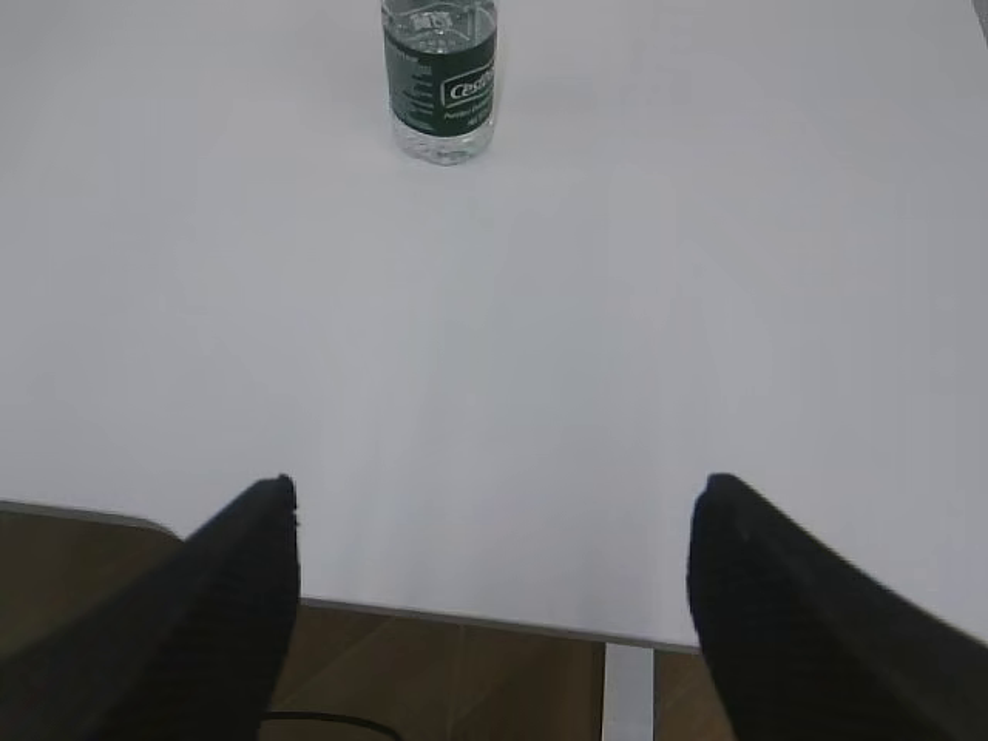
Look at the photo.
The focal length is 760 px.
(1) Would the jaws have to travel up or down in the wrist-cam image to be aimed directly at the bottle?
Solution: Looks like up.
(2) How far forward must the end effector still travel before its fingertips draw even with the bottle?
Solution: Close to 11.8 inches.
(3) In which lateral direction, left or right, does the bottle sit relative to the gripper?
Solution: Hmm, left.
